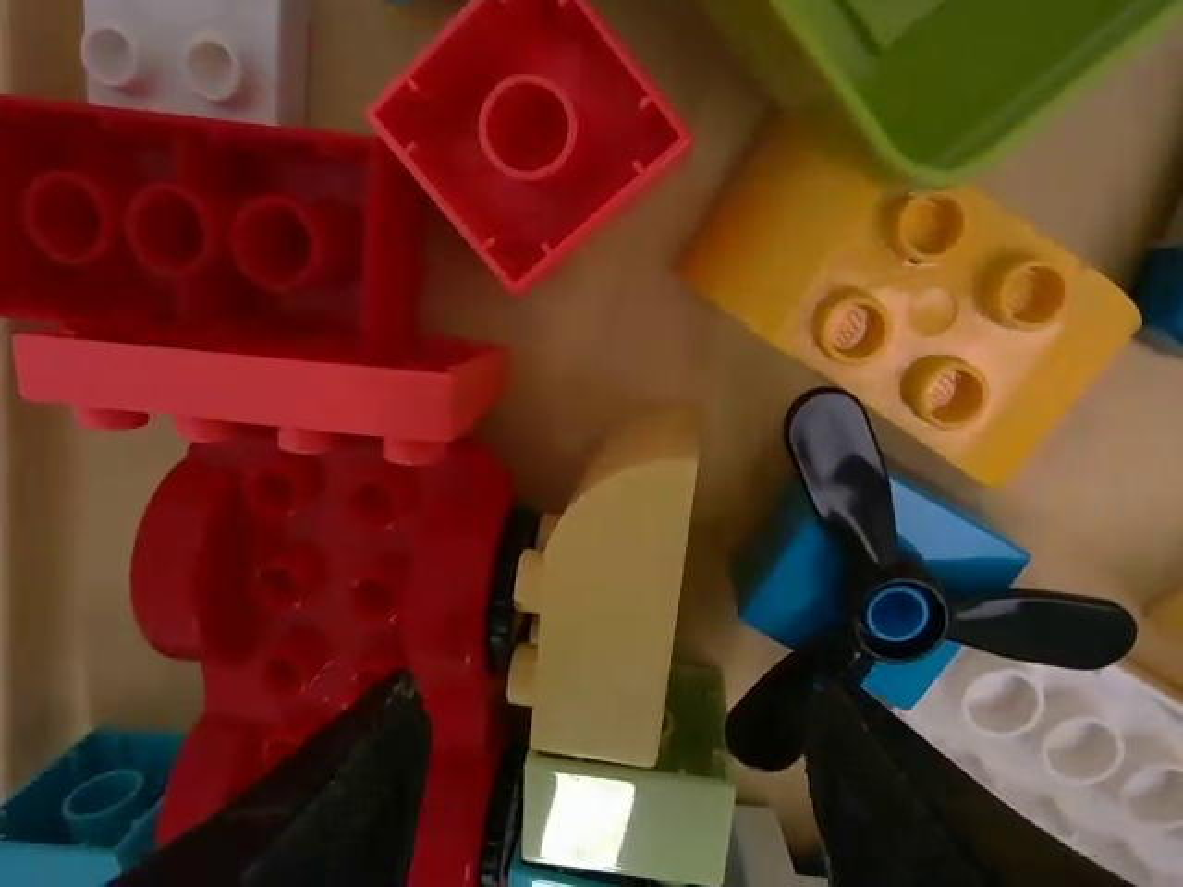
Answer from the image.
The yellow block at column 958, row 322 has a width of 30 millimeters.
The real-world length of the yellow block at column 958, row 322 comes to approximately 60 millimeters.
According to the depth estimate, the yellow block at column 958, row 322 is 99 millimeters from the camera.
